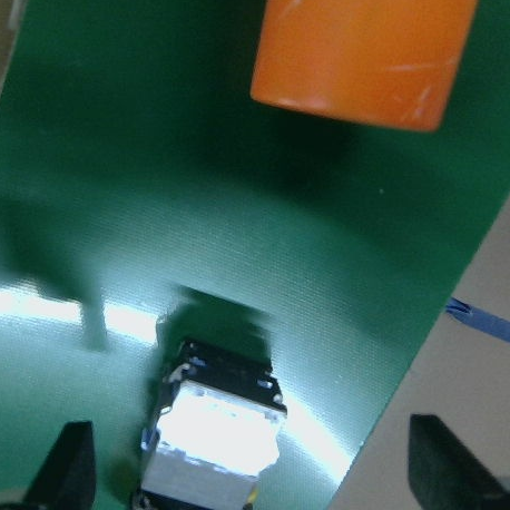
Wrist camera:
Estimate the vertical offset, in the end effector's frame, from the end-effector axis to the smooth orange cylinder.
Up by 4.0 in
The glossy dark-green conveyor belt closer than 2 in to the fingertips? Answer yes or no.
No
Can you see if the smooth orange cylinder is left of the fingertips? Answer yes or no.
No
